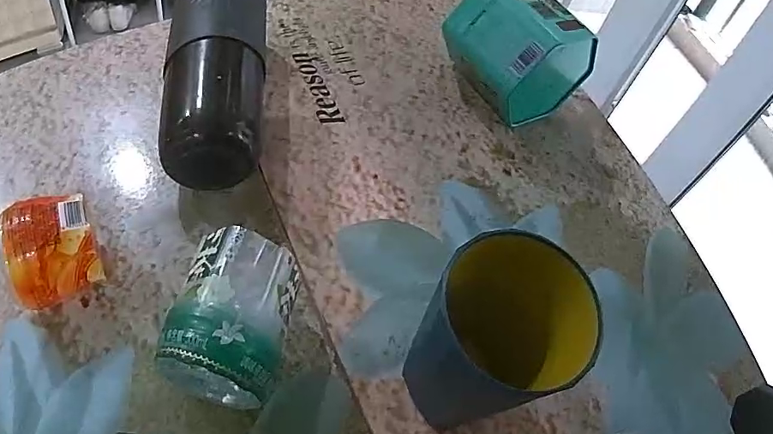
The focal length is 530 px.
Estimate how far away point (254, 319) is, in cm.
25.2
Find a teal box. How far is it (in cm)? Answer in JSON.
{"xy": [511, 38], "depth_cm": 35.9}
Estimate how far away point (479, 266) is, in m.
0.243
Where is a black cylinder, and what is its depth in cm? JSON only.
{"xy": [215, 54], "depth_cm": 31.2}
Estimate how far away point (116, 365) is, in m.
0.285
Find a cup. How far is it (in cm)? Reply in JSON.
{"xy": [511, 328], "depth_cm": 27.5}
